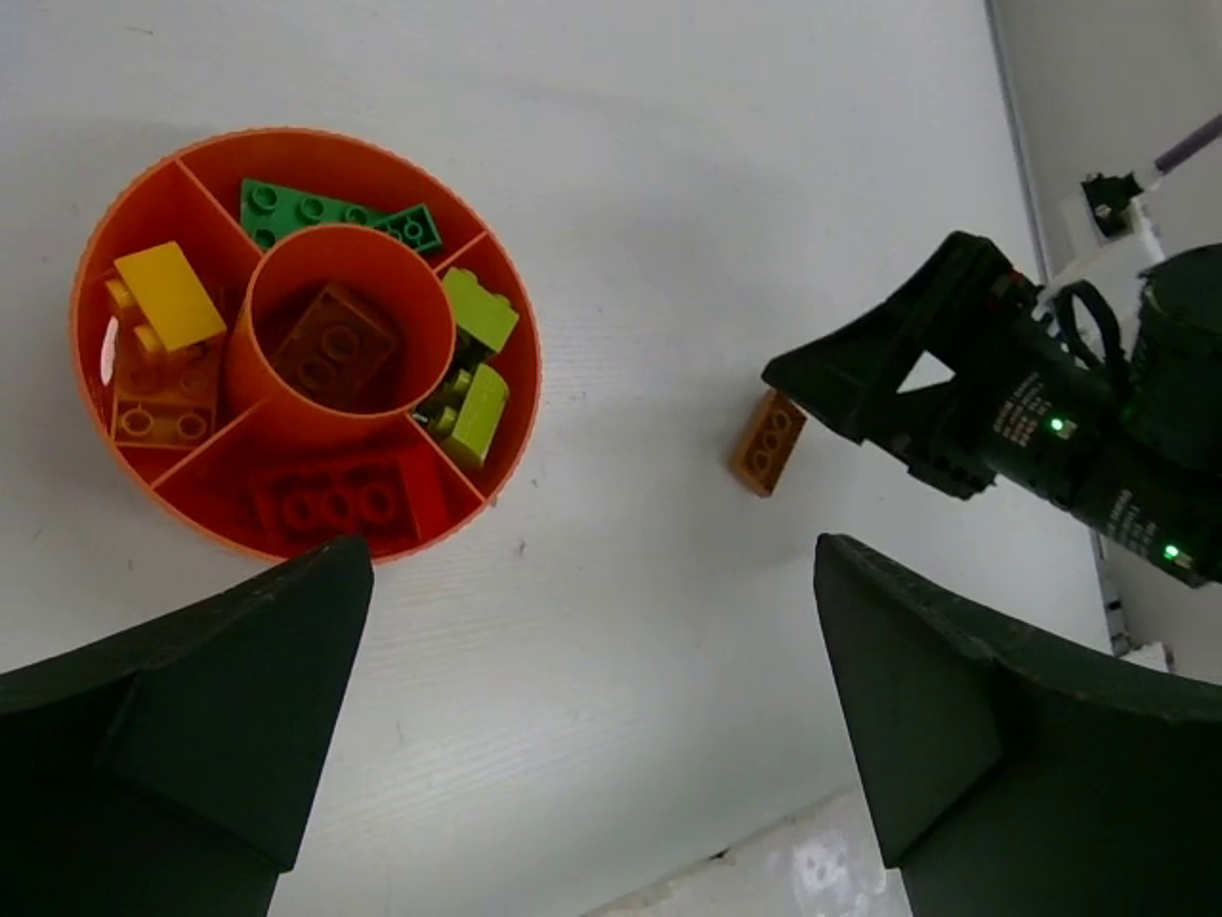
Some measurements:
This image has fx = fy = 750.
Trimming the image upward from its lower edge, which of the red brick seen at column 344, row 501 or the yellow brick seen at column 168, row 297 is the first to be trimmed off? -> The red brick.
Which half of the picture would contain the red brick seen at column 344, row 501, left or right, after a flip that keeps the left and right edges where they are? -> Left.
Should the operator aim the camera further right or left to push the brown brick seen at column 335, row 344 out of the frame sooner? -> Right.
